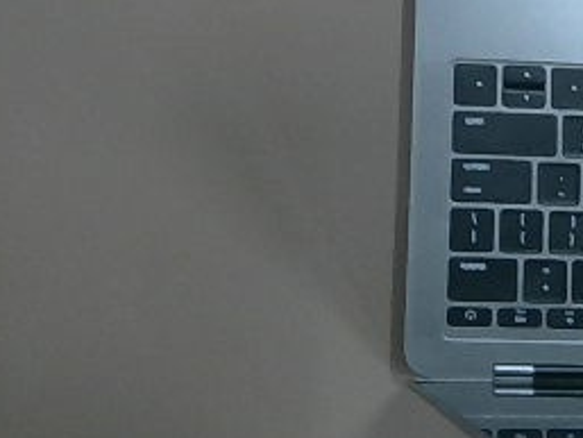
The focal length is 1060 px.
How much is the distance from the surface at x=429, y=128 to the surface at x=323, y=253 (millimetres)?
about 62 millimeters
If you measured straight from the surface at x=148, y=3 to the surface at x=214, y=107 with a ruler, what would you get (millimetres)?
about 47 millimeters
i need the depth for the surface at x=230, y=17
Report lengths in millimetres.
about 407 millimeters
The surface at x=429, y=128 is how far from the camera (millimetres)?
about 397 millimeters
At what distance from the camera does the surface at x=296, y=350 appear (millimetres)?
about 402 millimeters
